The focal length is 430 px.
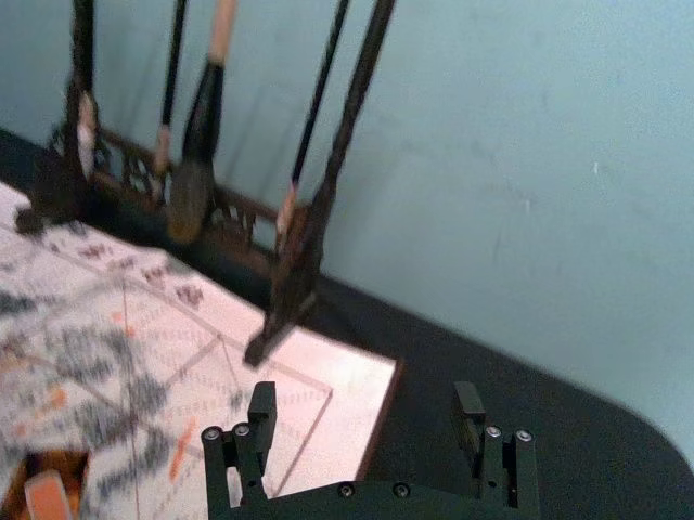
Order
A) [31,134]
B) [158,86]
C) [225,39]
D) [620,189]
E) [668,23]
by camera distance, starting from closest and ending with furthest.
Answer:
[225,39] → [668,23] → [620,189] → [158,86] → [31,134]

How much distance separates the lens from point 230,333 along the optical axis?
34.9 cm

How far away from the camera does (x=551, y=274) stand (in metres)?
0.411

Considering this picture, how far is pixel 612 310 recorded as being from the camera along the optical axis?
0.406m

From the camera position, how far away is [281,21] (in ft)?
1.330

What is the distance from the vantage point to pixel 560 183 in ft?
1.248

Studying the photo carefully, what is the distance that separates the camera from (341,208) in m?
0.450

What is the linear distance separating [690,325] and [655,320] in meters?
0.028

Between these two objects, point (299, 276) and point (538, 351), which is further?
point (538, 351)

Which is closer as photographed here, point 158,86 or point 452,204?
point 452,204

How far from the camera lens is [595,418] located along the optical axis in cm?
39.6

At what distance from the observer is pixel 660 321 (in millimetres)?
396

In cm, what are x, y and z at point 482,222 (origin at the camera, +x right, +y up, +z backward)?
(13.3, 3.6, -41.3)

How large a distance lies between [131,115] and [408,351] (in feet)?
1.347

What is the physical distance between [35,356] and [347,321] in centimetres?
24.6

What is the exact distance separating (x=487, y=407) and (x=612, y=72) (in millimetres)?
295

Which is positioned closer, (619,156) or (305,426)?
(305,426)

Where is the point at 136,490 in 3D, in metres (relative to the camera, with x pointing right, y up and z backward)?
(-0.111, -0.123, -0.226)

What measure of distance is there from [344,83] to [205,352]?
0.274 m

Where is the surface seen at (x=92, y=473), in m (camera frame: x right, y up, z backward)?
(-0.135, -0.115, -0.227)

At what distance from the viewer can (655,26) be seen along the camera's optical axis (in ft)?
1.058

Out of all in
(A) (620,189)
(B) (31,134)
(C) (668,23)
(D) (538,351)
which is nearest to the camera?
(C) (668,23)

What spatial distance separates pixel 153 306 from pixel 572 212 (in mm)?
371
